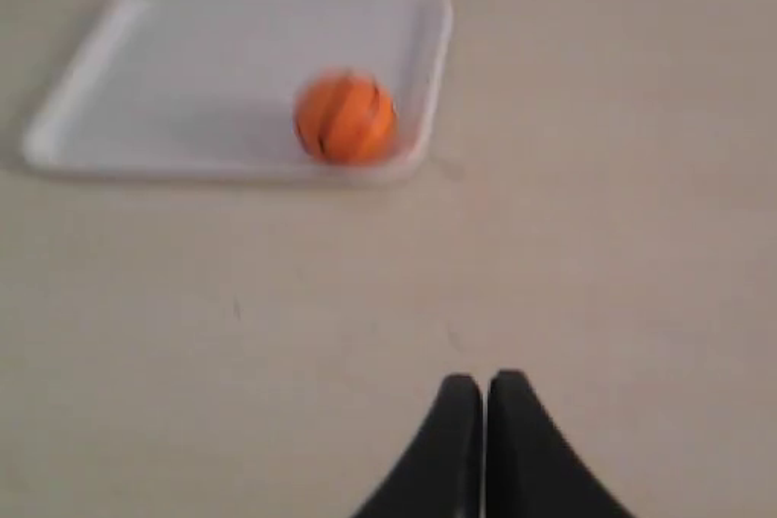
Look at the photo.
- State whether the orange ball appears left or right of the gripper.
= left
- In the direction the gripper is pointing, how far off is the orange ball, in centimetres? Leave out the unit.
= 32.6
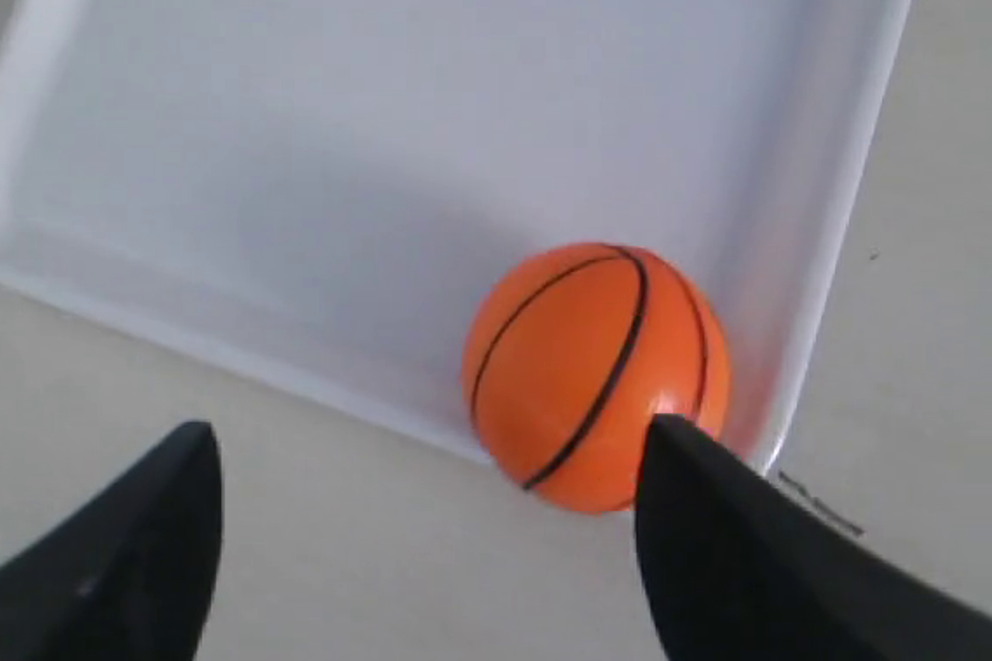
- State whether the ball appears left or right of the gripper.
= right
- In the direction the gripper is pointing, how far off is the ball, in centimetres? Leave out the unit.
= 4.1
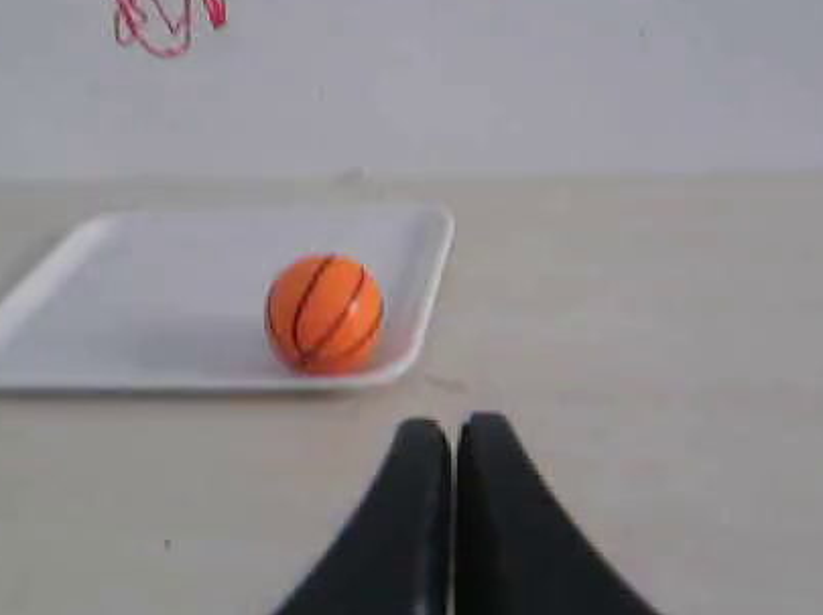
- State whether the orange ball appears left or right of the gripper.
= left
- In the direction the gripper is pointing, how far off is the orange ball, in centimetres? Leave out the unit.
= 33.6
